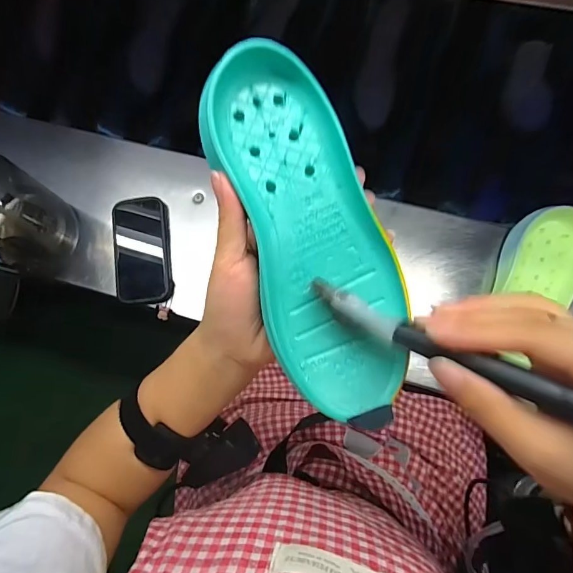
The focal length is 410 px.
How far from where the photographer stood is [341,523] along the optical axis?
10.17 inches

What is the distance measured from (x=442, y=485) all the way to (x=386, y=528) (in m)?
0.254

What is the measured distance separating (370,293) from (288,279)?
5.1 cm

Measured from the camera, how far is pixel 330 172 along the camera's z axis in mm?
243

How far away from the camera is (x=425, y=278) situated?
1.915 ft

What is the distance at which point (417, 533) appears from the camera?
39.1cm

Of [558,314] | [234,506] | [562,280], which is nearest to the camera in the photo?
[558,314]

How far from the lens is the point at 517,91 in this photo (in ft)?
2.127

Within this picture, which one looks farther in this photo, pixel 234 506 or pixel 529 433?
pixel 234 506

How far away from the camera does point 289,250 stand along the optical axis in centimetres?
24.1

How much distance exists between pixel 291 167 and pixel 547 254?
449 mm

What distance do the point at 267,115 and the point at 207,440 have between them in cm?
23.1

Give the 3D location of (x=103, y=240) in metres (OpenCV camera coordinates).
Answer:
(-0.277, -0.069, 0.607)

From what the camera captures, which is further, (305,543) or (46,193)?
(46,193)

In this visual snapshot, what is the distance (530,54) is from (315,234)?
1.971ft

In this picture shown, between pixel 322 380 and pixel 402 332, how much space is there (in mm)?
57

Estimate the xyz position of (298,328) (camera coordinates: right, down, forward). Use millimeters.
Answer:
(7, 25, 242)

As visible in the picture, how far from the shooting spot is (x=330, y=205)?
0.244 meters

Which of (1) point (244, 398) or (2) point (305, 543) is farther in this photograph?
(1) point (244, 398)

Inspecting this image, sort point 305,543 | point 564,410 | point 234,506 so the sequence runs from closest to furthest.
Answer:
point 564,410, point 305,543, point 234,506

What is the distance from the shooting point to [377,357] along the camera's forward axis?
246 mm

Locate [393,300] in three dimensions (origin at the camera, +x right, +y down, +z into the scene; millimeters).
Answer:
(63, 9, 246)

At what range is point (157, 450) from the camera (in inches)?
11.29
